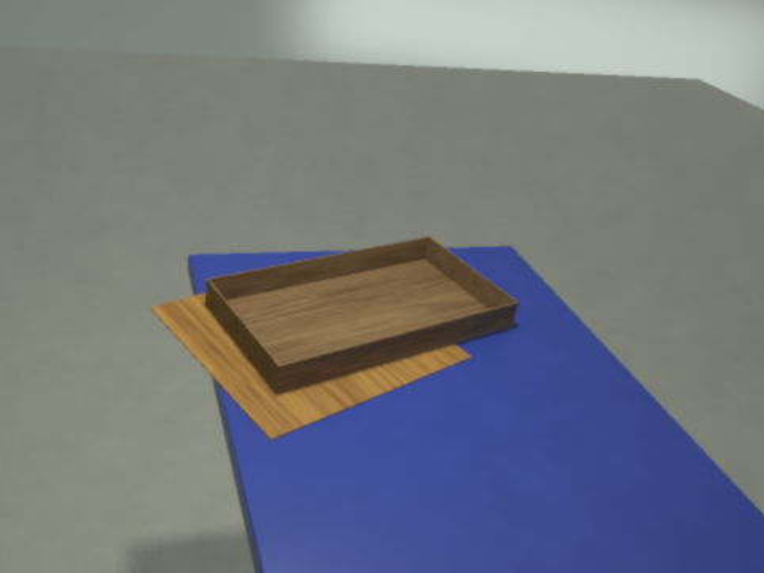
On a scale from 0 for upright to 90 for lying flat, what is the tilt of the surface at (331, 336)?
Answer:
90 degrees.
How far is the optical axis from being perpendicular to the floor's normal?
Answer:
30 degrees.
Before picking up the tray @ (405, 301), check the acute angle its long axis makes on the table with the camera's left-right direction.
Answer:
35 degrees.
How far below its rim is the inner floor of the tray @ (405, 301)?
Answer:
3.7 centimeters.
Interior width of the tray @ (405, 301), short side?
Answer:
18.4 centimeters.
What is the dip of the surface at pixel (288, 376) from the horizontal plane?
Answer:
90 degrees.
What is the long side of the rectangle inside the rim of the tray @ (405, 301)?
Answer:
34.4 centimeters.
